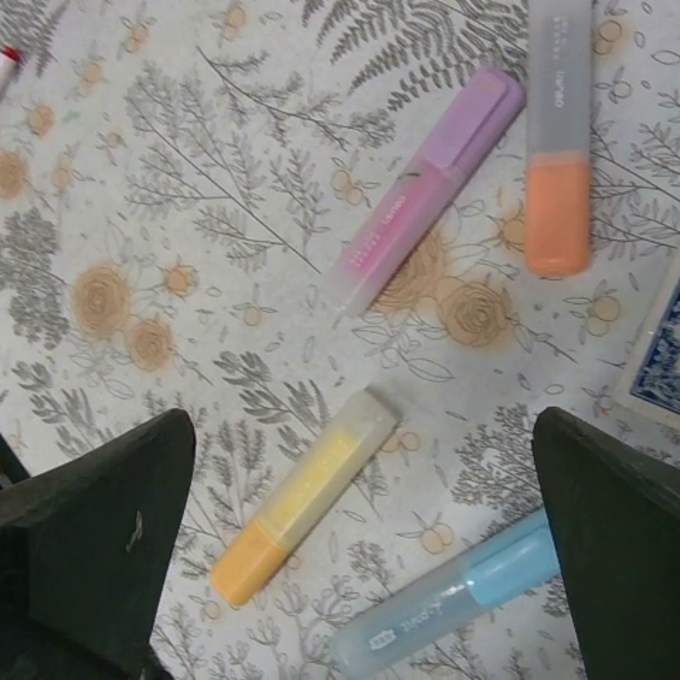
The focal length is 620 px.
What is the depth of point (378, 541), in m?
0.273
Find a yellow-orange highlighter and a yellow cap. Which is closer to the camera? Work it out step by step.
Yellow-orange highlighter: at (565, 102), depth ≈ 23.1 cm
Yellow cap: at (248, 563), depth ≈ 27.8 cm
Depths: 23.1 < 27.8
Closer to the camera: yellow-orange highlighter
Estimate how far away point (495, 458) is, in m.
0.255
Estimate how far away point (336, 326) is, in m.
0.283
